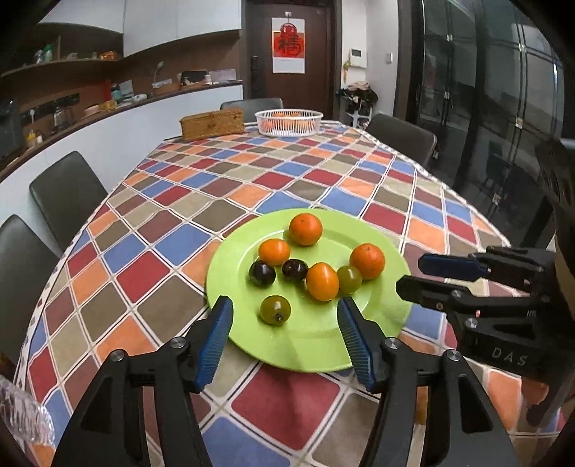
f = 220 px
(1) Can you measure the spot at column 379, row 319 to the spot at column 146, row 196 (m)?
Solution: The distance of the spot at column 379, row 319 from the spot at column 146, row 196 is about 0.488m.
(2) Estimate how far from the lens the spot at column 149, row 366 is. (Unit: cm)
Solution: The spot at column 149, row 366 appears at a camera distance of 6.5cm.
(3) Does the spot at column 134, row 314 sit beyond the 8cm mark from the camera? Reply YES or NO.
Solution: YES
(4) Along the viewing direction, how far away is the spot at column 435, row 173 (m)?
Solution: Along the camera's viewing axis, the spot at column 435, row 173 is 1.390m out.
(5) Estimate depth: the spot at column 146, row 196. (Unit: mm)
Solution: The depth of the spot at column 146, row 196 is 412mm.
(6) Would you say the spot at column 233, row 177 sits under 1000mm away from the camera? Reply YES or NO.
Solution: YES
